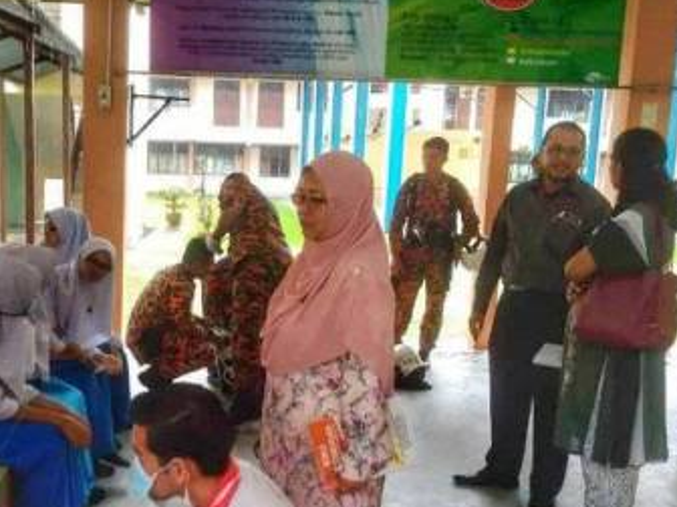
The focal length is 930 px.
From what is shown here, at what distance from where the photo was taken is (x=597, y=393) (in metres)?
3.10

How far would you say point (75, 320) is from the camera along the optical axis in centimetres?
412

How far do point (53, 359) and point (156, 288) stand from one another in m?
0.76

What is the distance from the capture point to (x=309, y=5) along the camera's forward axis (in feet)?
18.3

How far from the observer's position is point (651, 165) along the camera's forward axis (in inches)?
120

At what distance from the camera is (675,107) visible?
676 cm

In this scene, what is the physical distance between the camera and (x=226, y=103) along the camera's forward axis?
27572mm

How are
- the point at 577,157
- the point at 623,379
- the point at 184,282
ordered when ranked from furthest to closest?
the point at 184,282
the point at 577,157
the point at 623,379

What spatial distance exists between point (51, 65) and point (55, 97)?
128 inches

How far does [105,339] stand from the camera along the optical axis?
4267mm

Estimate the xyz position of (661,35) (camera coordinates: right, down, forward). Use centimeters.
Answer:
(194, -131, 602)

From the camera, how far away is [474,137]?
64.7ft

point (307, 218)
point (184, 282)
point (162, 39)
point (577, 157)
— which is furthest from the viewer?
point (162, 39)

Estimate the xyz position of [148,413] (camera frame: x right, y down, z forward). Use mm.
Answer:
(-338, 285, 1610)

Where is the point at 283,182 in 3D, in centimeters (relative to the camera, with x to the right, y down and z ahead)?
(-166, -210, 2759)

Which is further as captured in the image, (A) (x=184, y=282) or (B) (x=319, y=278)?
(A) (x=184, y=282)

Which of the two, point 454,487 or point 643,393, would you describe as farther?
point 454,487

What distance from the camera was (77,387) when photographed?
12.6ft

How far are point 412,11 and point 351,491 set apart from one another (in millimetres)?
4083

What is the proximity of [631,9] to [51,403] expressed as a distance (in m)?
4.48

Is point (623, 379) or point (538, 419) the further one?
point (538, 419)

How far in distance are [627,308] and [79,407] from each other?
2042 mm

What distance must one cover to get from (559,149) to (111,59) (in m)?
2.92
